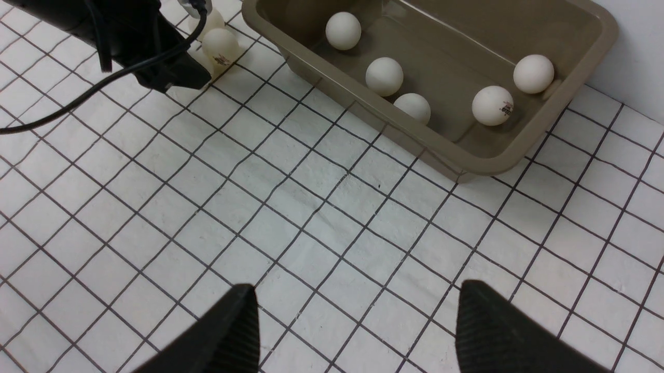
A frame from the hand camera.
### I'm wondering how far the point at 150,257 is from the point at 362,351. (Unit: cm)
22 centimeters

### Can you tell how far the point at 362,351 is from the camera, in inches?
16 inches

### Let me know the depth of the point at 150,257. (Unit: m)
0.44 meters

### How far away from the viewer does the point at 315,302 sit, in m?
0.42 meters

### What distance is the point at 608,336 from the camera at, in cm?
41 centimeters

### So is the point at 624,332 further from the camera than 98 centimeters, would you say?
no

